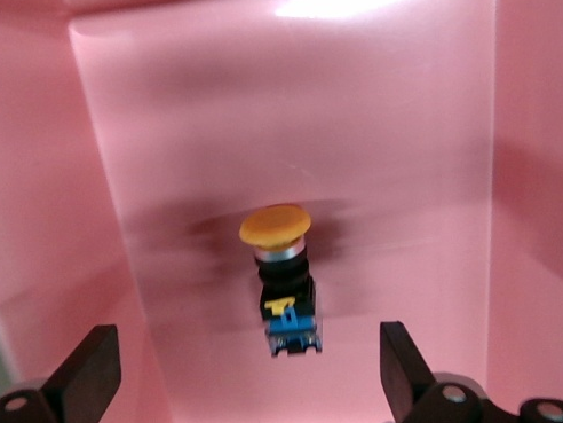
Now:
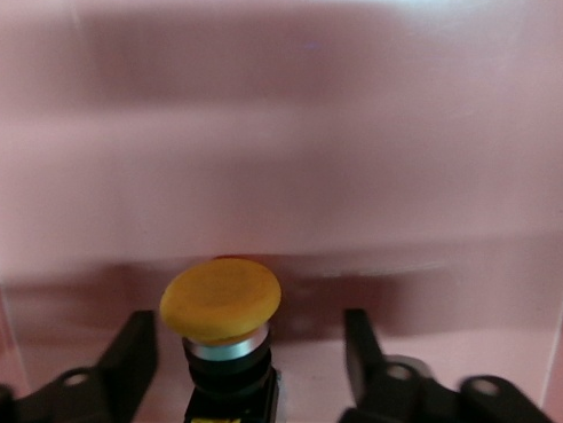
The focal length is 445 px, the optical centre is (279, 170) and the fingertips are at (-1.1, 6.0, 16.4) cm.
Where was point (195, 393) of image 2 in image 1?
[264, 288]
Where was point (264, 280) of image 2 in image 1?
[300, 212]
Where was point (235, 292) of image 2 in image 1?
[283, 220]
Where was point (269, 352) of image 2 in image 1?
[307, 261]
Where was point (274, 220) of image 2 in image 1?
[302, 178]
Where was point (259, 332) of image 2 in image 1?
[300, 242]
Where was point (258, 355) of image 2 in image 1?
[301, 258]
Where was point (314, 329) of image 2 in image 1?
[332, 251]
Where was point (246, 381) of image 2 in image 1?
[295, 274]
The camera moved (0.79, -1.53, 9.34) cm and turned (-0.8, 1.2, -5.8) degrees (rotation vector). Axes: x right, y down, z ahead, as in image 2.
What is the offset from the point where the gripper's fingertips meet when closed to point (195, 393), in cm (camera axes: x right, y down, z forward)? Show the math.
Same point in image 1: (264, 288)
Lens distortion: small
With the camera's turn undone = (264, 288) rotated by (0.8, -1.2, 5.8) degrees = (243, 279)
Shift in y = 279 - 393 = -114 px
Pixels from centre = 279 - 170 = 109 px
Depth = (focal length * move down - pixels from centre * move ahead) / shift = (445 * (-1.53) - 109 * 9.34) / (-114) = (-680.85 - 1018.06) / (-114) = -1698.91 / (-114) = 14.9 cm
Right of the camera: about -2.9 cm
Down from the camera: about 7.6 cm
Offset = (right, down, depth) - fingertips = (-2.9, 7.6, 14.9) - (-1.1, 6.0, 16.4) = (-1.8, 1.6, -1.5) cm
Between the fingers? maybe
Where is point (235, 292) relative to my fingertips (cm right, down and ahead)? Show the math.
Same point in image 1: (283, 220)
Lens distortion: small
With the camera's turn undone = (283, 220) rotated by (0.8, -1.2, 5.8) degrees = (269, 213)
Shift in y = 213 - 292 = -79 px
Pixels from centre = 213 - 170 = 43 px
Depth = (focal length * move down - pixels from centre * move ahead) / shift = (445 * (-1.53) - 43 * 9.34) / (-79) = (-680.85 - 401.62) / (-79) = -1082.47 / (-79) = 13.7 cm
Right of the camera = (x - centre x) * depth / focal length = (235 - 279) * 13.7 / 445 = -1.4 cm
Down from the camera = (y - centre y) * depth / focal length = (292 - 170) * 13.7 / 445 = 3.8 cm
Offset = (right, down, depth) - fingertips = (-1.4, 3.8, 13.7) - (-1.1, 6.0, 16.4) = (-0.3, -2.2, -2.7) cm
Between the fingers? no
